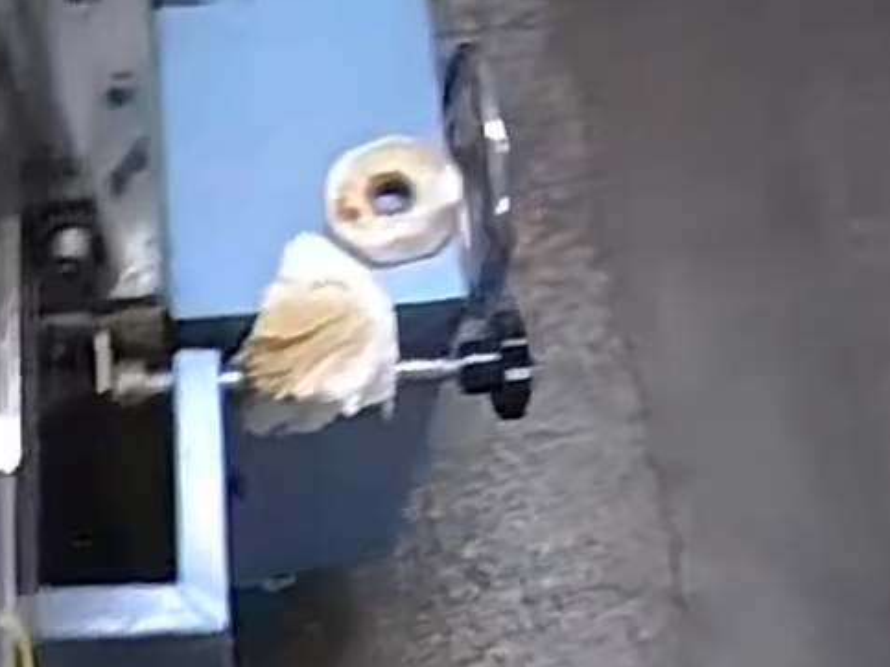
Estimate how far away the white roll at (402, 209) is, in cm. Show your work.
Endpoints: (323, 201), (463, 201)
True size ≈ 7.9 cm
Size in pixels = 463 - 323 = 140 px
Focal length ≈ 1360 px
Distance from the camera = focal length * true size / size in pixels = 1360 * 7.9 / 140 = 76.7 cm
